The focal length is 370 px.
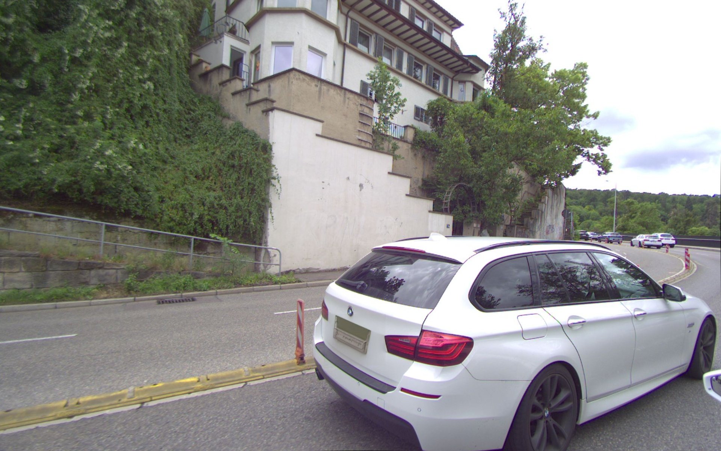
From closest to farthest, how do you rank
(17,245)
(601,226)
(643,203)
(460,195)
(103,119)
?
(17,245) < (103,119) < (460,195) < (643,203) < (601,226)

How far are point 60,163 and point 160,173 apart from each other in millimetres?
2343

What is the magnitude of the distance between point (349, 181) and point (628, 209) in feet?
264

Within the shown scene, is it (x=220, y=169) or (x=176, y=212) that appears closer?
(x=176, y=212)

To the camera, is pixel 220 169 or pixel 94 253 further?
pixel 220 169

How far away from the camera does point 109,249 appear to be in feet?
33.0

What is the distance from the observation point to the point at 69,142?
10145 mm

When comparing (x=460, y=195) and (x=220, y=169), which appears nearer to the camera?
(x=220, y=169)

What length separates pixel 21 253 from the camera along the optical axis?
26.3 ft

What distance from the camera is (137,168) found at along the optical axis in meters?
10.4

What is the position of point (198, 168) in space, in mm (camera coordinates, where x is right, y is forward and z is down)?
(-5211, 11675, -1796)

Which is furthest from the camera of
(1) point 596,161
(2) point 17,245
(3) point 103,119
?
(1) point 596,161

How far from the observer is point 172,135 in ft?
42.5

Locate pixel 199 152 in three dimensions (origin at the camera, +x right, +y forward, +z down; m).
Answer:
(-5.46, 12.31, -2.42)

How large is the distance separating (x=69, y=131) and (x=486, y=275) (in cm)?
1150

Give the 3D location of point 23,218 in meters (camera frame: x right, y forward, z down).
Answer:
(-8.49, 9.23, -0.24)

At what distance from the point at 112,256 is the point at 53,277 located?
1.20 meters

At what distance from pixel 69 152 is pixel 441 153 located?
48.3 feet

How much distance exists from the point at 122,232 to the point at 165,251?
1.18 metres

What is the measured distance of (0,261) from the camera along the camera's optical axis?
7.84 meters

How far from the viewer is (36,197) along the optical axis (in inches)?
369

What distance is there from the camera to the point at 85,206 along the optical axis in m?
9.84

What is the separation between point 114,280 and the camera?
877cm
